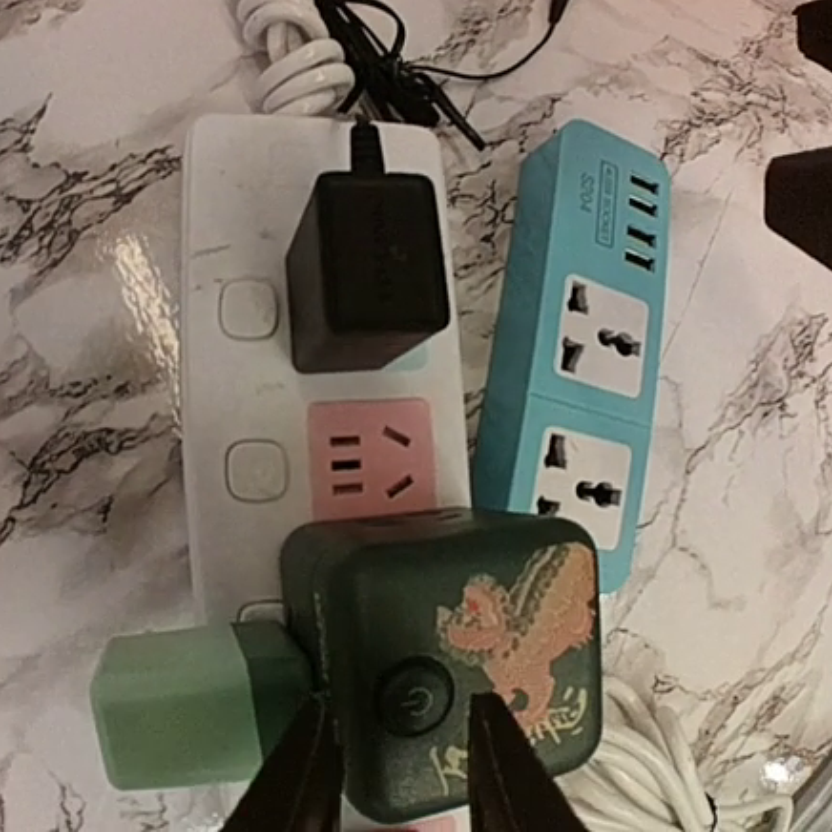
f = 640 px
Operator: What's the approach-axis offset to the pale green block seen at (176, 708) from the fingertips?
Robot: 1.0 centimeters.
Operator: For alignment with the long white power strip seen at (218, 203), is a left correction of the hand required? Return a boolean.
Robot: True
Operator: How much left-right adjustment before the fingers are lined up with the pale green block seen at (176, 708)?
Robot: Left by 4.3 centimeters.
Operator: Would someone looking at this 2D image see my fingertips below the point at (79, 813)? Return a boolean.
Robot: False.
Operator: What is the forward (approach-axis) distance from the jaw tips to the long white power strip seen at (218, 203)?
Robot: 10.9 centimeters.
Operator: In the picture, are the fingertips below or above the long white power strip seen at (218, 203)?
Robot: Below.
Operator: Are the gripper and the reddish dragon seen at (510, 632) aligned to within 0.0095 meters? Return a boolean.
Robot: False
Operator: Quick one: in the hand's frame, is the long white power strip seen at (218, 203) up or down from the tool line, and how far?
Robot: Up by 6.3 centimeters.
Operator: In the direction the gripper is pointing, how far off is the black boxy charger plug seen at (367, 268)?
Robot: 6.1 centimeters.
